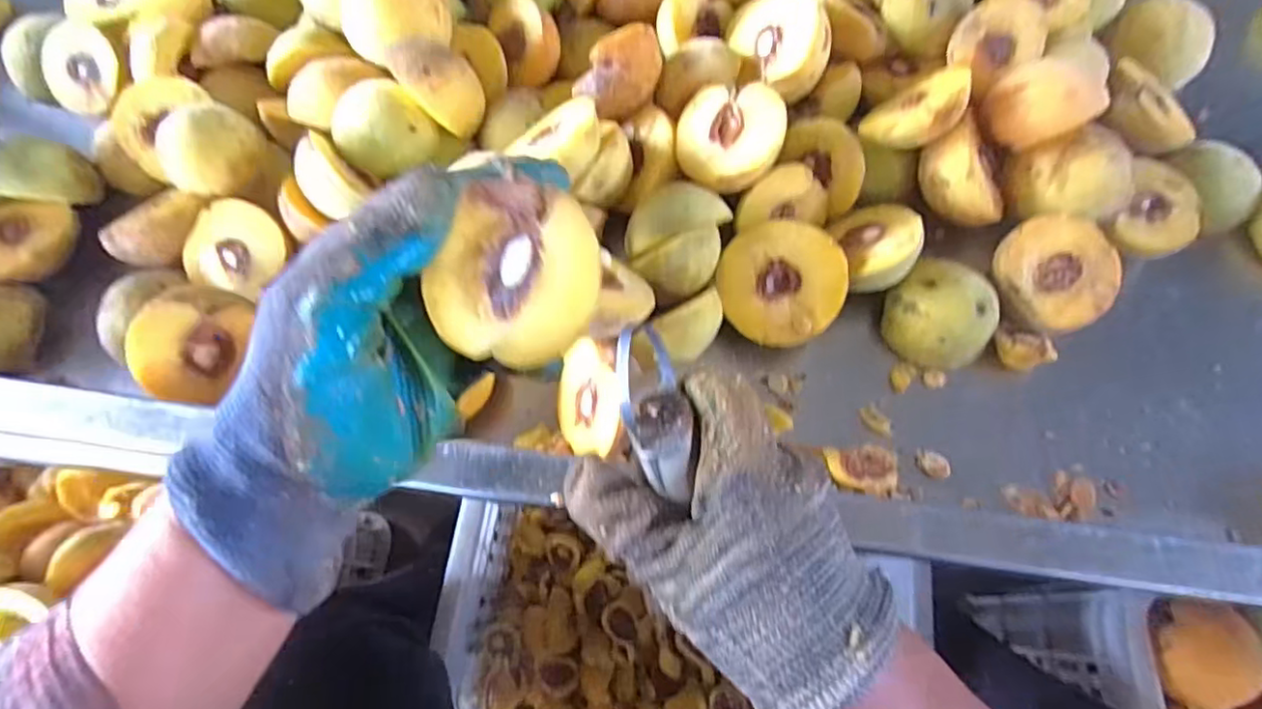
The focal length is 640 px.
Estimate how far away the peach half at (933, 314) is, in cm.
38.4
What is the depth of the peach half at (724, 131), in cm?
38.7
